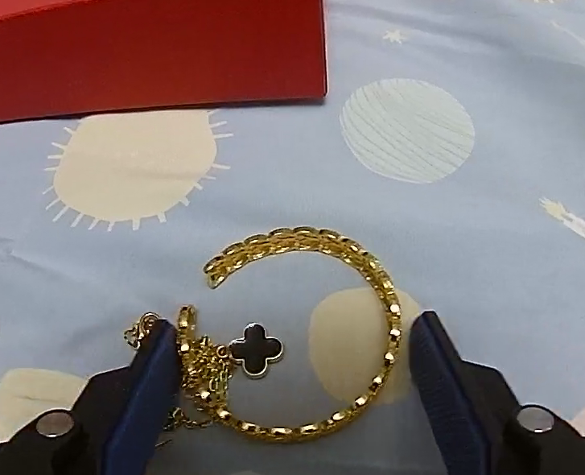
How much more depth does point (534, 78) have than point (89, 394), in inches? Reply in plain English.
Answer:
Behind point (89, 394), at a greater camera distance, sits point (534, 78), by 3.1 inches.
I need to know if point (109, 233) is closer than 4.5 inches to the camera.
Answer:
No.
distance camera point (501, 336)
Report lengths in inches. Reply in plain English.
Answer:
Point (501, 336) appears at a camera distance of 4.8 inches.
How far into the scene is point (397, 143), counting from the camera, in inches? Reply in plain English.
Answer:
The camera is separated from point (397, 143) by 6.3 inches.
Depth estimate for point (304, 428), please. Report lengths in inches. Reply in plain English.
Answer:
From the viewpoint of this photo, point (304, 428) is 4.5 inches away.
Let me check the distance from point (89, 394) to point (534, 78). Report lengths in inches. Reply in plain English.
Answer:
Measured point to point, point (89, 394) and point (534, 78) are 7.0 inches apart.
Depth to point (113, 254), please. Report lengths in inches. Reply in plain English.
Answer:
The camera depth at point (113, 254) is 5.6 inches.
